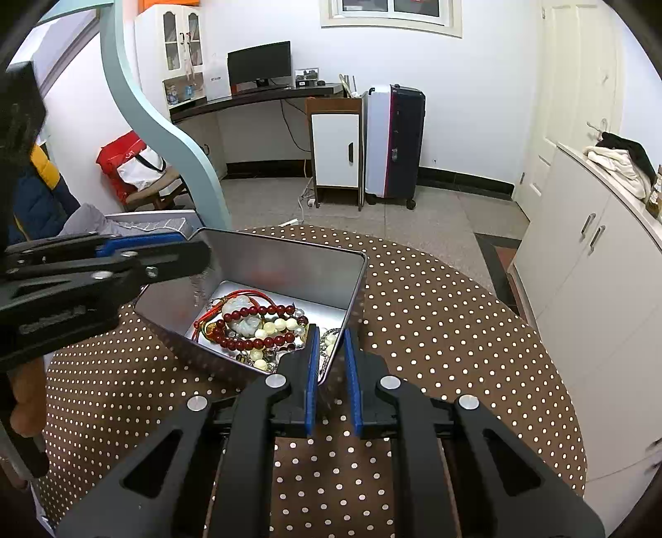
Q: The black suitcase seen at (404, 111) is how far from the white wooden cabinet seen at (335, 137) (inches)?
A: 16.2
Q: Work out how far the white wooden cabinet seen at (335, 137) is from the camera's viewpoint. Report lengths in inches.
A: 50.3
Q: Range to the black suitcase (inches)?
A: 45.8
